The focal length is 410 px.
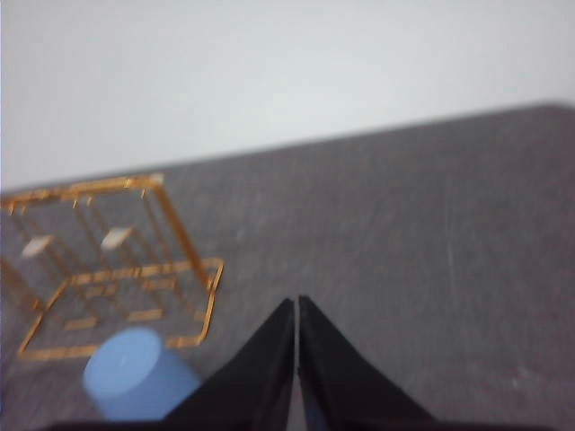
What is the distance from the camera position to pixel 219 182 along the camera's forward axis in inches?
27.92

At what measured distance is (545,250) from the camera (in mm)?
440

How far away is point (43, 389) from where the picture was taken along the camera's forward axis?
42.1cm

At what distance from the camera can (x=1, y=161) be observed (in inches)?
33.28

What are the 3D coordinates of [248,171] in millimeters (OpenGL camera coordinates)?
(-83, 75, -720)

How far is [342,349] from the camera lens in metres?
0.091

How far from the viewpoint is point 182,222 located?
626 mm

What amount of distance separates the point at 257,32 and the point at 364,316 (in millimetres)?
499

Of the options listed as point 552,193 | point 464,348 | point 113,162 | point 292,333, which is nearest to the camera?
point 292,333

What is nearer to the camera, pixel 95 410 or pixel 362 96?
pixel 95 410

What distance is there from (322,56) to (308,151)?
16.3 cm

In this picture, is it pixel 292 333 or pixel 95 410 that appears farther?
pixel 95 410

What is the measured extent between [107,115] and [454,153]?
2.053 ft

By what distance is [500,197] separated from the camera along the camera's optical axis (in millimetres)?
526

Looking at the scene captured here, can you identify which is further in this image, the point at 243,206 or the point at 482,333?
the point at 243,206

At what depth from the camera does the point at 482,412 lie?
1.048ft

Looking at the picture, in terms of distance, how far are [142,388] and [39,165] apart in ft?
2.434

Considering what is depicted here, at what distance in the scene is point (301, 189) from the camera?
638mm

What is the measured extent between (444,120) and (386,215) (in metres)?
0.295

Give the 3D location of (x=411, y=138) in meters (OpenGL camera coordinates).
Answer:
(0.199, 0.130, -0.701)

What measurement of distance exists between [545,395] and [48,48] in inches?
33.55

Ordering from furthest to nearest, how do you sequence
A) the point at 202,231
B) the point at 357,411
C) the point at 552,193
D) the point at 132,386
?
the point at 202,231 > the point at 552,193 > the point at 132,386 > the point at 357,411

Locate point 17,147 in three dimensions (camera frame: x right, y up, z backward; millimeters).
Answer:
(-561, 135, -824)
